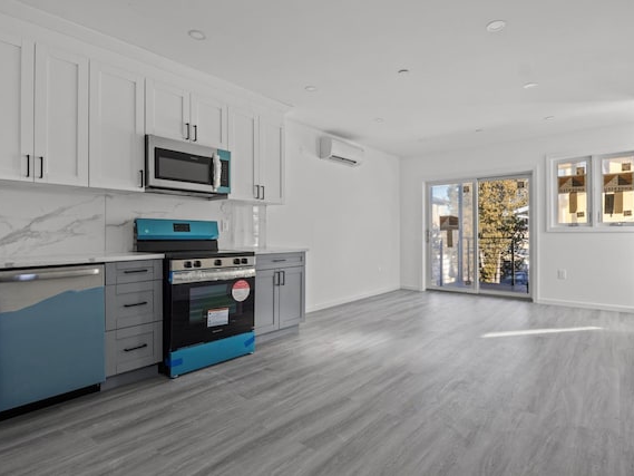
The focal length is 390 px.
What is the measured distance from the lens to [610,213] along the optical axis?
16.7 feet

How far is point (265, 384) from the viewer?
279cm

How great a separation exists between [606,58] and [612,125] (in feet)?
7.80

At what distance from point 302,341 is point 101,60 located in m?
2.86

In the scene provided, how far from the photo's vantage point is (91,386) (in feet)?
8.76

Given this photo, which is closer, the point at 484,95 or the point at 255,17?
the point at 255,17

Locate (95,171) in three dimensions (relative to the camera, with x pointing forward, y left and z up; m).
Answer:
(2.91, 1.61, 0.49)

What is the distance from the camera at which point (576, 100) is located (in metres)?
4.07

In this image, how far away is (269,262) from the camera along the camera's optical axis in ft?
12.5

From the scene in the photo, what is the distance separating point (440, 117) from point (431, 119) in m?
0.13

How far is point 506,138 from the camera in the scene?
18.6ft

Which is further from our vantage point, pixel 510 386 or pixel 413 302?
pixel 413 302

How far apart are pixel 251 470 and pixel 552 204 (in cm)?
547

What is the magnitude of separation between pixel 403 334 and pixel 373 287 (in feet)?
8.14

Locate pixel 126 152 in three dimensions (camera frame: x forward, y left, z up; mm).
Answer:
(3080, 1468, 663)

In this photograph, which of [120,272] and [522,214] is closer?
[120,272]

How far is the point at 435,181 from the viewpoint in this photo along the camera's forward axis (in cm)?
677

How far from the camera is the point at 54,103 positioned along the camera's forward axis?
2.72m

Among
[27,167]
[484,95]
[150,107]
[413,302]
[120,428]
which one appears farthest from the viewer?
[413,302]

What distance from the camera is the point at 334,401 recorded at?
8.17 feet

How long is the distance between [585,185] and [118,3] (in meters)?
5.76

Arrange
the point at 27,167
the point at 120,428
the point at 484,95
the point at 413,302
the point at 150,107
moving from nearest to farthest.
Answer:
the point at 120,428, the point at 27,167, the point at 150,107, the point at 484,95, the point at 413,302

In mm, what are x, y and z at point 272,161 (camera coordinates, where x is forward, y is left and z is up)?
(4227, 475, 828)
